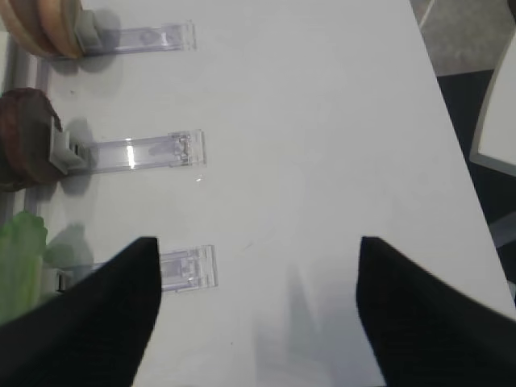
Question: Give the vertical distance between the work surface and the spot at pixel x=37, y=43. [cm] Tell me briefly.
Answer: Relative to the work surface, the height of the spot at pixel x=37, y=43 is 5.5 cm.

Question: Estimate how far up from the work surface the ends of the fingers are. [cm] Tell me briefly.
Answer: To bring its tips level with the work surface, the hand must descend 24.9 cm.

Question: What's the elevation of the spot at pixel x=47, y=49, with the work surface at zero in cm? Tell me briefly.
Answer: Measured up from the work surface, the spot at pixel x=47, y=49 is at 4.3 cm.

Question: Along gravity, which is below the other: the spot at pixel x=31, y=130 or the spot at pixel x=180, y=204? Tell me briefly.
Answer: The one that's lower is the spot at pixel x=180, y=204.

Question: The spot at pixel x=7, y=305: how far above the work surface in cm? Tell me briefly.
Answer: Relative to the work surface, the height of the spot at pixel x=7, y=305 is 9.2 cm.

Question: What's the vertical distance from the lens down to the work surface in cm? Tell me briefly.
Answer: The lens's height over the work surface is 37.2 cm.

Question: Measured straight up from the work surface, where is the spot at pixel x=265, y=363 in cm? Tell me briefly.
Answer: Measured up from the work surface, the spot at pixel x=265, y=363 is at 0.0 cm.

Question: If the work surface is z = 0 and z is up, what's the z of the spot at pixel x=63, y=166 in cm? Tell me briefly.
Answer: Relative to the work surface, the height of the spot at pixel x=63, y=166 is 1.9 cm.

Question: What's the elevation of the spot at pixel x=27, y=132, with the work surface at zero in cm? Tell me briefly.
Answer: The spot at pixel x=27, y=132 is 7.9 cm above the work surface.

